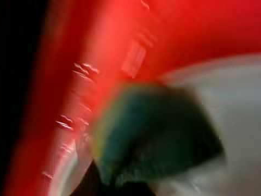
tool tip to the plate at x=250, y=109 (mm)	75
